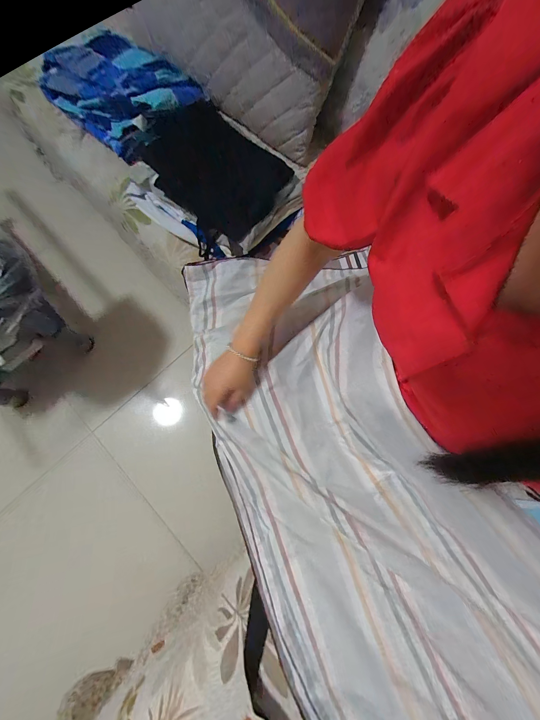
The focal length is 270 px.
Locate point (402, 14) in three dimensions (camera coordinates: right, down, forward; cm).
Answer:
(27.8, -72.5, 55.5)

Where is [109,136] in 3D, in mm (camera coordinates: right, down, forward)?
(-417, -580, 689)

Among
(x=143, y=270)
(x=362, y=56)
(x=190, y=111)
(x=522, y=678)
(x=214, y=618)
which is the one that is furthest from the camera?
(x=143, y=270)

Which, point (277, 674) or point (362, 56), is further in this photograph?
point (362, 56)

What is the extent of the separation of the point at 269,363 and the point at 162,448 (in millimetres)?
770

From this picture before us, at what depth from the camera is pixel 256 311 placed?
1.471 ft

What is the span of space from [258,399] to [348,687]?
0.457 m

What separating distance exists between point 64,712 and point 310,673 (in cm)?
65.3

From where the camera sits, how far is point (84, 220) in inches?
39.86

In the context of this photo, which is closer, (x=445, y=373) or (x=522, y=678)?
(x=445, y=373)

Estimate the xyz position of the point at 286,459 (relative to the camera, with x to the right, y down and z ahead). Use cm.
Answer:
(3.2, 19.0, 50.7)

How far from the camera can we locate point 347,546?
478 millimetres

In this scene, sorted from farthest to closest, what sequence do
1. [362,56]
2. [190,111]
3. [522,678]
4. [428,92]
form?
[190,111], [362,56], [522,678], [428,92]

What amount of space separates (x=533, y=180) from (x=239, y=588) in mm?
683

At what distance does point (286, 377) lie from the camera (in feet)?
1.685

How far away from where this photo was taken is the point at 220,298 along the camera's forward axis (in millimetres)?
628

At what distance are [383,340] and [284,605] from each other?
1.611 feet

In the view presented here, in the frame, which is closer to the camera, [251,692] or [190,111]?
[251,692]

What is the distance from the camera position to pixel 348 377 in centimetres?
42.2

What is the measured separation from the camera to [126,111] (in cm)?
64.9

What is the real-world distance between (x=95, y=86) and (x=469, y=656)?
1.350 m

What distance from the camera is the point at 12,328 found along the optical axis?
62.6 cm

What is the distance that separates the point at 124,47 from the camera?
2.116ft
